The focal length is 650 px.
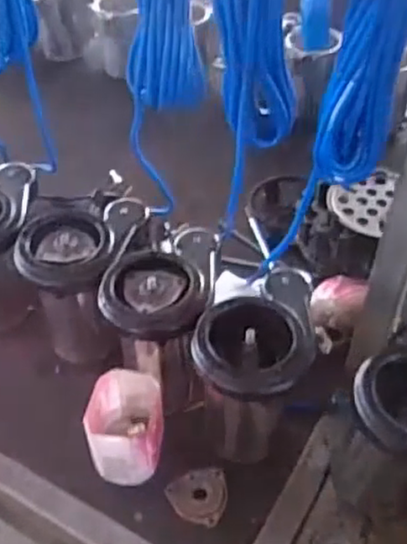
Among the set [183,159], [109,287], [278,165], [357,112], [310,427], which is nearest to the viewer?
[357,112]

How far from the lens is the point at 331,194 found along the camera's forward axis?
2.760ft

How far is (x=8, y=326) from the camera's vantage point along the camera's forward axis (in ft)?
2.83

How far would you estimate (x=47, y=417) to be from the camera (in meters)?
0.82

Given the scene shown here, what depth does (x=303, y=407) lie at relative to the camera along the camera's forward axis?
31.51 inches

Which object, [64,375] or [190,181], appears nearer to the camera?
[64,375]

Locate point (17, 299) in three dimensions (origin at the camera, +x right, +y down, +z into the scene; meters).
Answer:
(-0.251, 0.037, 0.866)

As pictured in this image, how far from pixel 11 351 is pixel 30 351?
27 mm

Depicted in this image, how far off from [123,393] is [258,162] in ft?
1.55

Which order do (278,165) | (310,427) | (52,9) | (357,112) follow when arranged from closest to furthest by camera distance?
1. (357,112)
2. (310,427)
3. (278,165)
4. (52,9)

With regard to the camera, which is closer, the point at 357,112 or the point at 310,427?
the point at 357,112

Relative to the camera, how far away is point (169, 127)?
3.836 ft

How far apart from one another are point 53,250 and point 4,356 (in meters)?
0.20

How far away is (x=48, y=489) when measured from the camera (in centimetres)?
71.7

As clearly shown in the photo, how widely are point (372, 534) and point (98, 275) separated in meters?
0.41

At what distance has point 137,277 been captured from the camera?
715 mm

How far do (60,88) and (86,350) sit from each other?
0.78 meters

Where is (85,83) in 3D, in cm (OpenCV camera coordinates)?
(-25.7, -40.7, 142.8)

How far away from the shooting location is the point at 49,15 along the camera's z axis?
130.3cm

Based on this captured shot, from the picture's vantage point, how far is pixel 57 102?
4.663ft

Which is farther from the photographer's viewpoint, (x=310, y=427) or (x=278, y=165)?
(x=278, y=165)

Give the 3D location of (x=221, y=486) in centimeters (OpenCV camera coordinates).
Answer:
(2.0, 24.0, 71.6)

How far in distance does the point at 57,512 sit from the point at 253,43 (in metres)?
0.52
